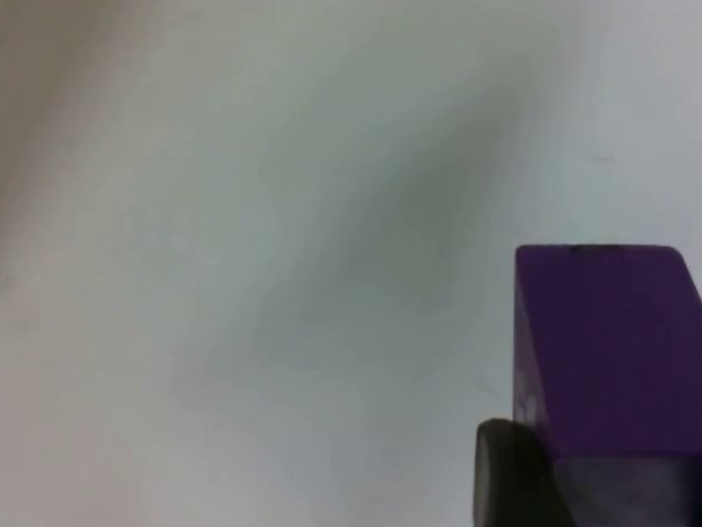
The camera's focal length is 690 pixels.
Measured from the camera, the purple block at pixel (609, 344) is 4 inches away.
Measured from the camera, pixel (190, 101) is 12 inches away.
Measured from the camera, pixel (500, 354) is 11 inches away.
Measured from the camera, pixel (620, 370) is 4 inches away.
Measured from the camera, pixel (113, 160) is 11 inches away.
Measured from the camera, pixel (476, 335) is 11 inches away.
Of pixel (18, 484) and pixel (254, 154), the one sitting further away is pixel (254, 154).
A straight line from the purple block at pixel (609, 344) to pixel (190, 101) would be 9 inches long.
